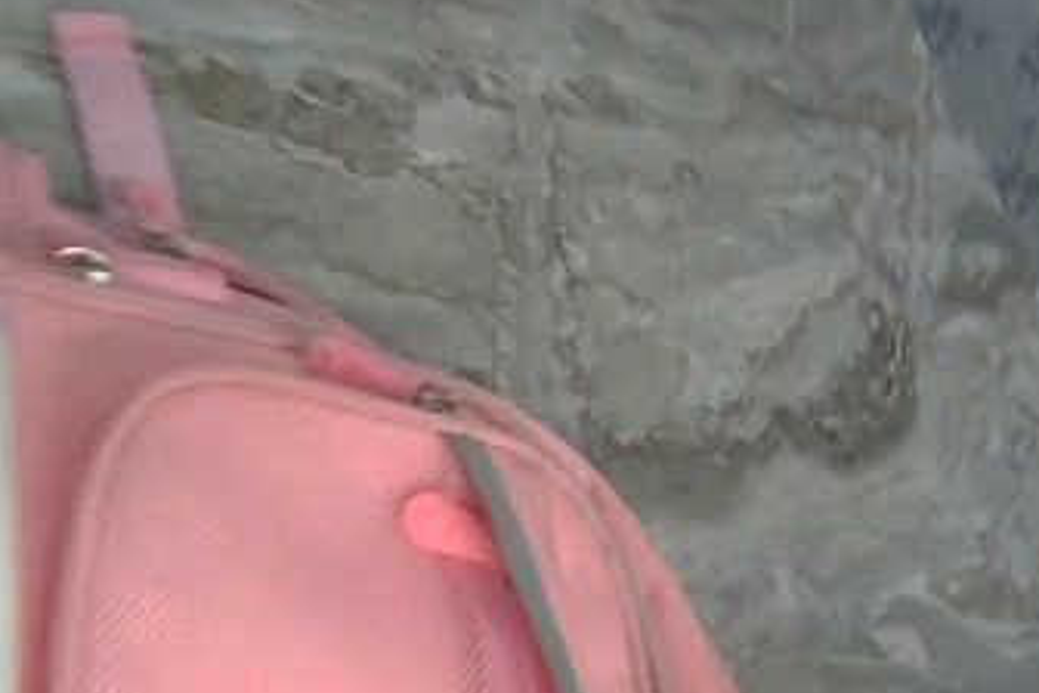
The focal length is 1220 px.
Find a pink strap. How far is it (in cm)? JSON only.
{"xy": [97, 41], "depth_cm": 42.3}
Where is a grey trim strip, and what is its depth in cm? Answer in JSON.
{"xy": [474, 456], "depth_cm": 30.2}
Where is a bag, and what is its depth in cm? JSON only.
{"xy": [1, 589], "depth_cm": 23.7}
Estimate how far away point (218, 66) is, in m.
0.447
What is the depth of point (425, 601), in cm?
29.1
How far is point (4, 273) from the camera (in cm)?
26.8
